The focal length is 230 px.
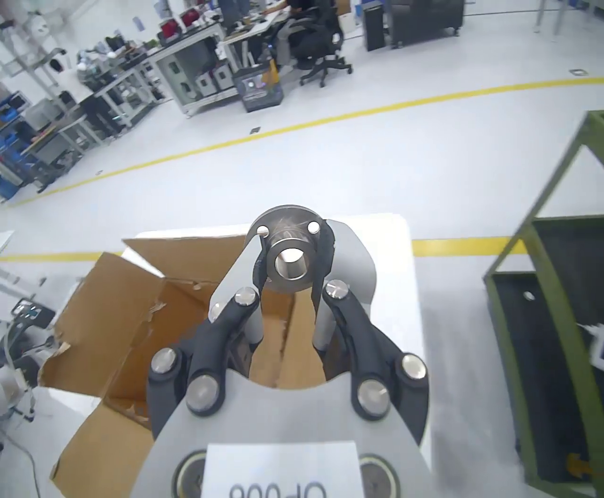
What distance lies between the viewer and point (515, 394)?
61.5 cm

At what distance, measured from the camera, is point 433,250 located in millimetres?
1116

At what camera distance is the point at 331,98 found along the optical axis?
95.78 inches

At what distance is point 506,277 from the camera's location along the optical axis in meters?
0.80

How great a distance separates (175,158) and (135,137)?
178.0 cm

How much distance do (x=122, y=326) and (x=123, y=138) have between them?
4934 mm

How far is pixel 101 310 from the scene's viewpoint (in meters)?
0.38

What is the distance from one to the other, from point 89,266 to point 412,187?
2.68m

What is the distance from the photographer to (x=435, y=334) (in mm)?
907

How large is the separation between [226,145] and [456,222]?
229.9 cm

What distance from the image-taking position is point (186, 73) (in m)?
3.06

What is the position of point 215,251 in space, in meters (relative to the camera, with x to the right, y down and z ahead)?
(-0.115, 0.017, 0.338)

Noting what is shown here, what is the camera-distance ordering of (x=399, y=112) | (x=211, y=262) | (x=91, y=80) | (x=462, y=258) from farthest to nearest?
1. (x=91, y=80)
2. (x=399, y=112)
3. (x=462, y=258)
4. (x=211, y=262)

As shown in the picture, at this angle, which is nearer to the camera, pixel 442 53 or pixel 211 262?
pixel 211 262

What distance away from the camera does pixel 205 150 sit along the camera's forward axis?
8.549 ft

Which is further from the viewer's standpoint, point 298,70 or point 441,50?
point 298,70

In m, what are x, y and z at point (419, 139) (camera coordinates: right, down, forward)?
(0.946, -0.748, 1.635)

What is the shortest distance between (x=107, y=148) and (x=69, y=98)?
108.3 centimetres

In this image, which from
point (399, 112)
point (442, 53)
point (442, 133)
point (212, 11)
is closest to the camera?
point (442, 133)

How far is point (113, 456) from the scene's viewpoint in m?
0.27

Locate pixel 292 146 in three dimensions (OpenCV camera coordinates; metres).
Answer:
(-0.006, -0.856, 2.075)

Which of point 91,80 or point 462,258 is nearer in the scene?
point 462,258

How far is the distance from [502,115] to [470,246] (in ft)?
4.10
